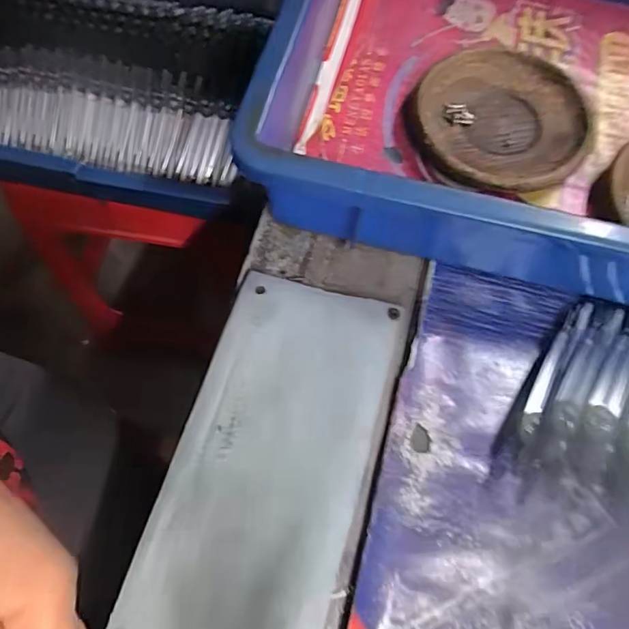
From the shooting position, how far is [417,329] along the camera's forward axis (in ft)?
0.947

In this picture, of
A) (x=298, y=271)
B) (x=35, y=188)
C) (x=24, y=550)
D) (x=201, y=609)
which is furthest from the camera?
(x=35, y=188)

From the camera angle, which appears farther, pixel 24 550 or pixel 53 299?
pixel 53 299

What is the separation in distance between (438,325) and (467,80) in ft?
0.584

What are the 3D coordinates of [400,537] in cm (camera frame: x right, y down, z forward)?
(4.3, 11.1, 25.0)

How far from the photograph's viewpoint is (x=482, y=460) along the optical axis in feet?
0.877

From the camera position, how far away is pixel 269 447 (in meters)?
0.257

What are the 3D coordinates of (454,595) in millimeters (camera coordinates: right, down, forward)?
(68, 137, 243)

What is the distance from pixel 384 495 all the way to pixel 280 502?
0.053m

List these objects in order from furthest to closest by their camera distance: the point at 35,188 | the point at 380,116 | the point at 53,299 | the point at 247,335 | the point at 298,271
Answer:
the point at 53,299 → the point at 35,188 → the point at 380,116 → the point at 298,271 → the point at 247,335

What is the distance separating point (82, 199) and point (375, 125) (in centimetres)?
33.8

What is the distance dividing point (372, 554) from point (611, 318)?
0.189 metres

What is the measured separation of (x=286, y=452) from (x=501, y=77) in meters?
0.287

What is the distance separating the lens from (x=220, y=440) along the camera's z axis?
0.258 m

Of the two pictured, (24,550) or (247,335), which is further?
(247,335)

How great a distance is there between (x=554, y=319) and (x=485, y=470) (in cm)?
10.1

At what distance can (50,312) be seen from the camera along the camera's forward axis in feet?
2.762

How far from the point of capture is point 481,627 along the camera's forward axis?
23.9 centimetres

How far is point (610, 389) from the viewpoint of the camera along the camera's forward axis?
0.864 ft

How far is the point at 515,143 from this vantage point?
32.8cm

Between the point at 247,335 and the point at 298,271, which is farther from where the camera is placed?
the point at 298,271

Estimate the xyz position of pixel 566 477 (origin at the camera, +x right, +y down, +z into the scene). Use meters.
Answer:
(0.134, 0.086, 0.266)

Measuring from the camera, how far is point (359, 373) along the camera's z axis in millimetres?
273
